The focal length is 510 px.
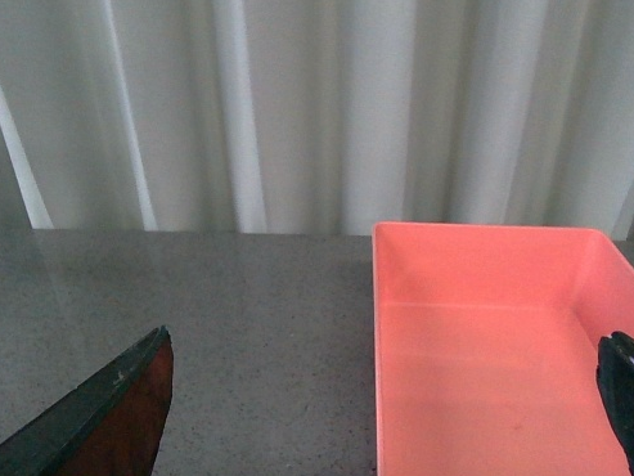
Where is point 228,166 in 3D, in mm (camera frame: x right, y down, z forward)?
(-124, -101, 726)

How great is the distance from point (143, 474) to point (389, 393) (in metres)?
0.41

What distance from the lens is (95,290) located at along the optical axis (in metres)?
0.64

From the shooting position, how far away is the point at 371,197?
71.4 centimetres

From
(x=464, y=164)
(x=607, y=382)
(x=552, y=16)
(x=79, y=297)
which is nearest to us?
(x=607, y=382)

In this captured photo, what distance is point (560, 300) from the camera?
0.58 metres

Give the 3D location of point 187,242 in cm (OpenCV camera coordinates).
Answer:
(-18.4, 0.6, 73.5)

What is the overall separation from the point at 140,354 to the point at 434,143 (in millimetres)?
637

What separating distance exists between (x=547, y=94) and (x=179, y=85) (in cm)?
46.9

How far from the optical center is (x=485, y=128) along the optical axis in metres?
0.64

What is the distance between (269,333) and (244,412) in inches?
4.30

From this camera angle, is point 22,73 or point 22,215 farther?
point 22,215

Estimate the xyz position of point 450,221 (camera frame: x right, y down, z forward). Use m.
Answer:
(0.195, -0.024, 0.740)

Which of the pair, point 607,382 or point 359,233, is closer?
point 607,382

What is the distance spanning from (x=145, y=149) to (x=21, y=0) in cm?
21.9

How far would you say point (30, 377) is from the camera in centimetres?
51.2

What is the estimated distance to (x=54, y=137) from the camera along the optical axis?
0.70 metres

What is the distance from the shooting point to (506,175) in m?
0.66

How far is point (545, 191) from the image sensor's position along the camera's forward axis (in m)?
0.71

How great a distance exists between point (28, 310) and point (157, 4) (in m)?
0.39

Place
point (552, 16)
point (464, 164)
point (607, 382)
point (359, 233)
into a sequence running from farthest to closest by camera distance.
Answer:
1. point (359, 233)
2. point (464, 164)
3. point (552, 16)
4. point (607, 382)

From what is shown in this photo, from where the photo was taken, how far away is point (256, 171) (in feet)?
2.30

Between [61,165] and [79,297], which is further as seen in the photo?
[61,165]
